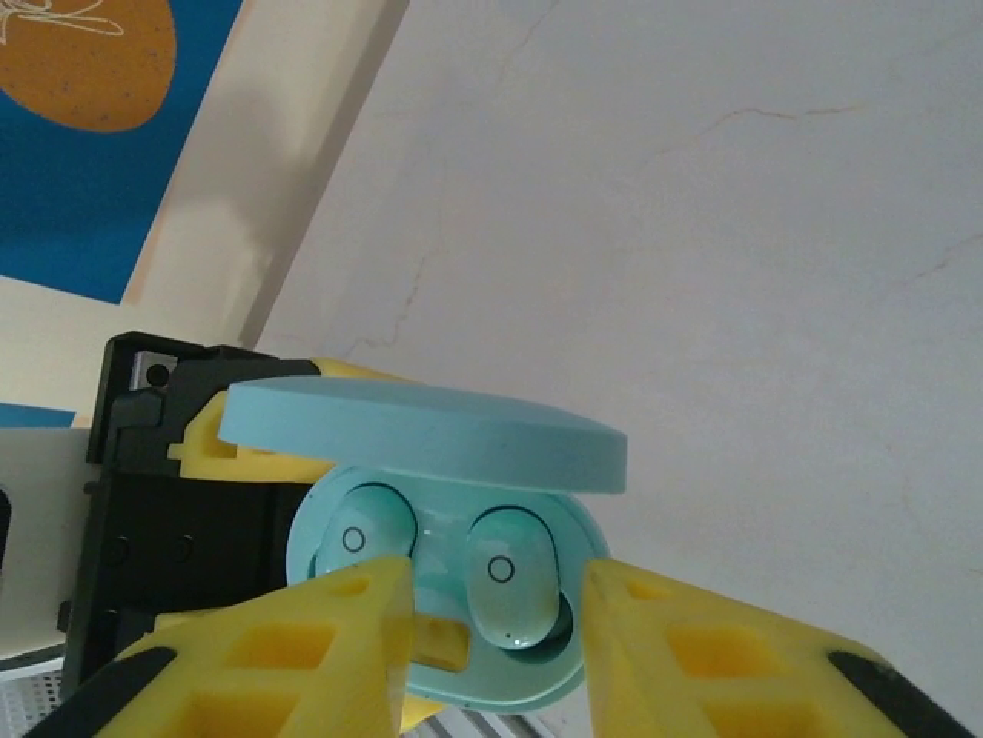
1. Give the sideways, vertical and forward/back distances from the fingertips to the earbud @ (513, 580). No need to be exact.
2 mm to the right, 3 mm up and 2 mm back, gripper frame.
